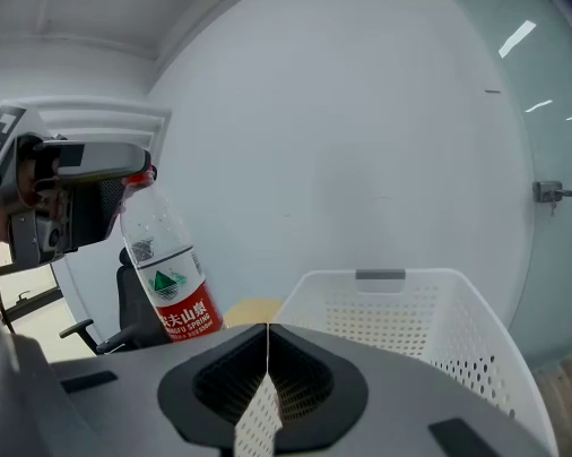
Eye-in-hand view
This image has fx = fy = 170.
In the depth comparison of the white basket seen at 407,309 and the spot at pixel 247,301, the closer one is the white basket seen at 407,309.
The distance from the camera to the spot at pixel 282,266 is 92 centimetres.
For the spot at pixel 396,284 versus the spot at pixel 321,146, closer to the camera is the spot at pixel 396,284.
